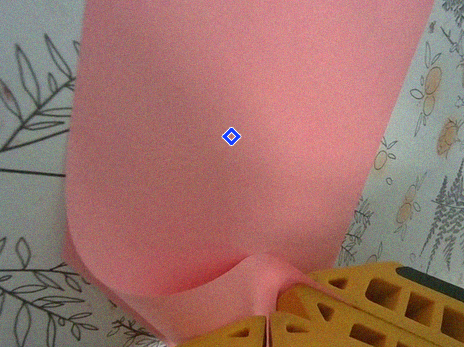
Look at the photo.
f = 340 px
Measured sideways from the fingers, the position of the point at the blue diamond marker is 1.0 cm left.
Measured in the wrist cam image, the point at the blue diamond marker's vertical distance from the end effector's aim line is 5.1 cm up.
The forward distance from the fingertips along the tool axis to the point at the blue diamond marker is 1.4 cm.
